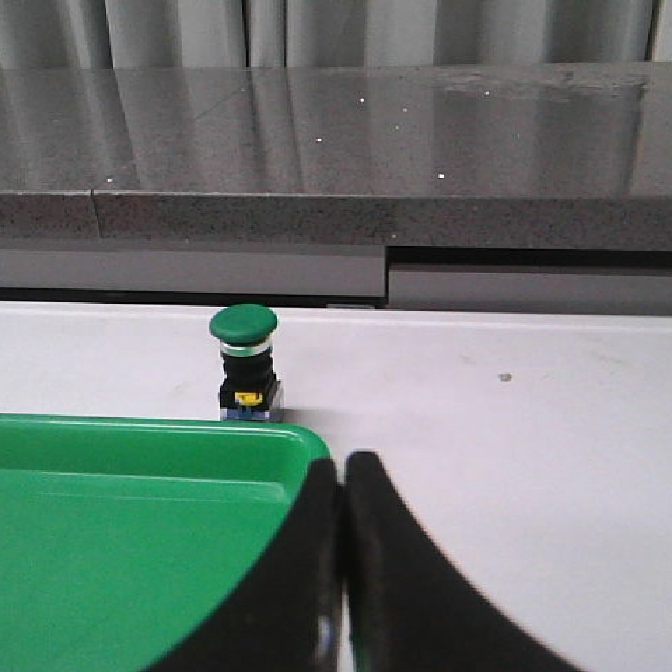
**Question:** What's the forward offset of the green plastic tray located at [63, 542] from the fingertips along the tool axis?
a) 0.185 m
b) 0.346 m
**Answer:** a

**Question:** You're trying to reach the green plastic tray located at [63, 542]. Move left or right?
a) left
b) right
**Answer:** a

